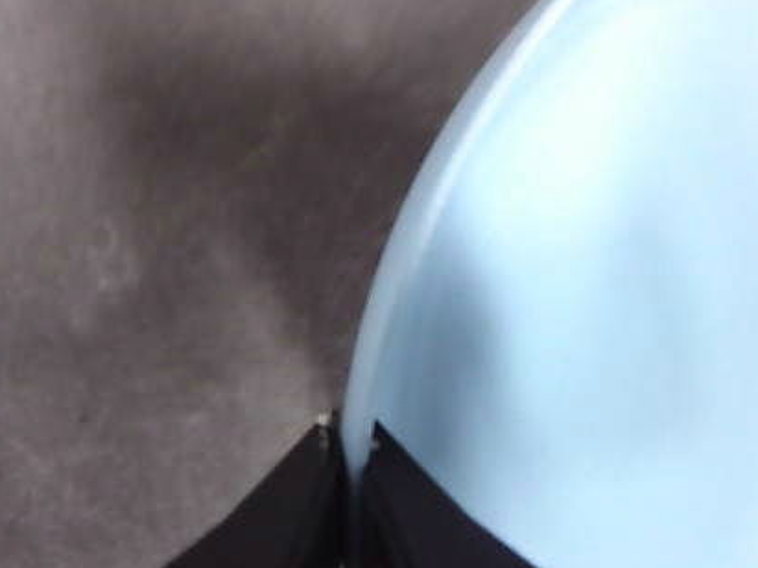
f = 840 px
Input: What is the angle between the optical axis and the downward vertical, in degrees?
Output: 12 degrees
